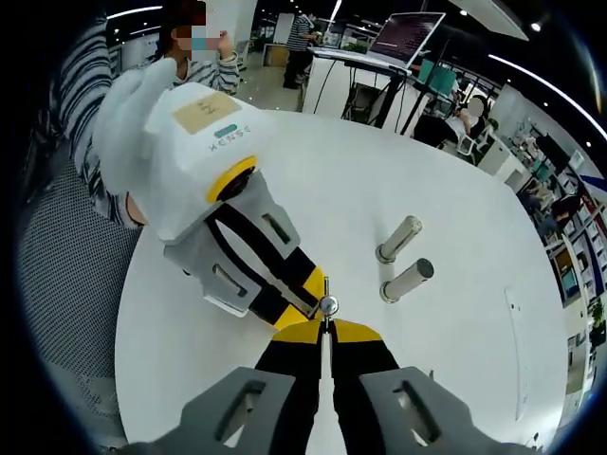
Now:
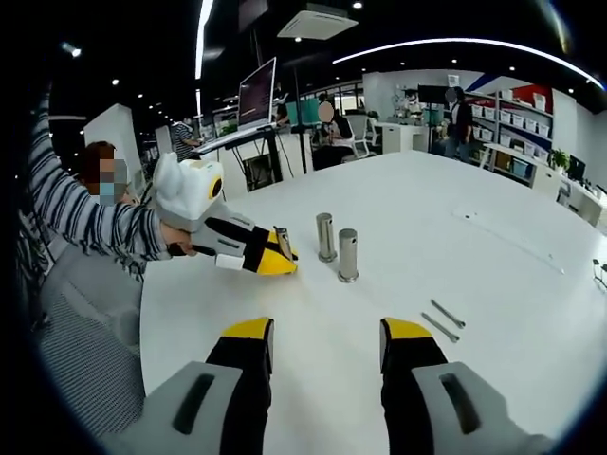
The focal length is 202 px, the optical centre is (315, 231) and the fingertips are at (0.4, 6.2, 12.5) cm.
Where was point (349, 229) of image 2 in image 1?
[428, 263]
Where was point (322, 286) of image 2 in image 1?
[360, 287]
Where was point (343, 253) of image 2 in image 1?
[405, 277]
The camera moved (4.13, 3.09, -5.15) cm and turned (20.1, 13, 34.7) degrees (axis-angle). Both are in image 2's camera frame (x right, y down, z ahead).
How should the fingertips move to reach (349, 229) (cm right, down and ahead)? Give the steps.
Match in image 1: (428, 263)
Lens distortion: too large to triangulate
Depth ≈ 21.1 cm
Right of the camera = (x − centre x) × depth ÷ focal length = (349 − 315) × 21.1 ÷ 202 = 3.6 cm
Down from the camera = (y − centre y) × depth ÷ focal length = (229 − 231) × 21.1 ÷ 202 = -0.2 cm
From the fingertips = (right, down, depth) − fingertips = (3.6, -0.2, 21.1) − (0.4, 6.2, 12.5) = (3.2, -6.4, 8.6) cm
Is that point where the fingertips would close? no
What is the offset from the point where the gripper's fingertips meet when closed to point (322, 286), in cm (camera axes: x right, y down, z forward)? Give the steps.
Match in image 1: (360, 287)
Lens distortion: small
Without the rotation = (360, 287) rotated by (-20.1, -13, -34.7) degrees = (367, 338)
Shift in y = 338 − 286 = 52 px
Pixels from centre = 338 − 231 = 107 px
Depth = (focal length × move down − pixels from centre × move ahead) ÷ shift = (202 × 3.09 − 107 × (-5.15)) ÷ 52 = (624.18 − (-551.05)) ÷ 52 = 1175.23 ÷ 52 = 22.6 cm
Right of the camera ≈ 0.9 cm
Down from the camera ≈ 6.3 cm
From the fingertips = (right, down, depth) − fingertips = (0.9, 6.3, 22.6) − (0.4, 6.2, 12.5) = (0.5, 0.1, 10.1) cm
Is that point where the fingertips would close? no
